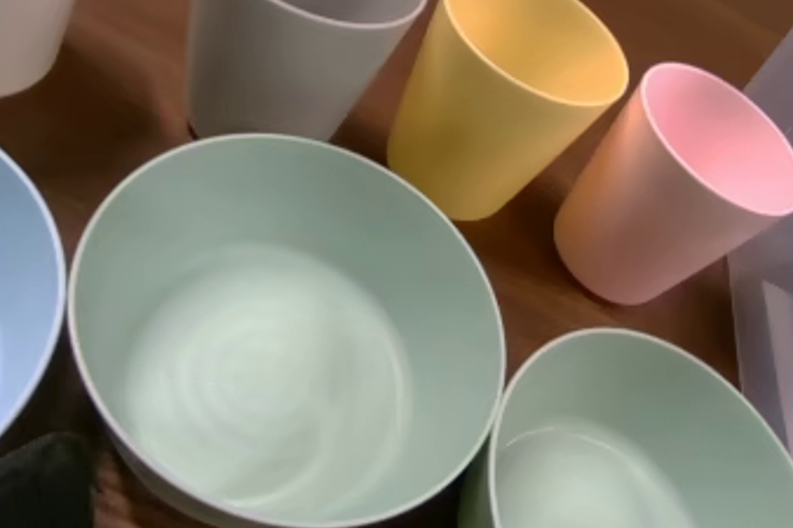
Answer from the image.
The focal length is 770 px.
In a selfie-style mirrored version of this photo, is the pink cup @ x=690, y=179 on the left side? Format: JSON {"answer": "yes"}
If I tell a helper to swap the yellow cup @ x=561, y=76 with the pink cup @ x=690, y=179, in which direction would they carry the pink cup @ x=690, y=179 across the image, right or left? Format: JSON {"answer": "left"}
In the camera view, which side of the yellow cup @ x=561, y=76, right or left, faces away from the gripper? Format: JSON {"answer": "right"}
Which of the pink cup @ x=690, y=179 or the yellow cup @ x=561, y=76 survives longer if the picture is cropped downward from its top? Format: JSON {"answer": "the pink cup"}
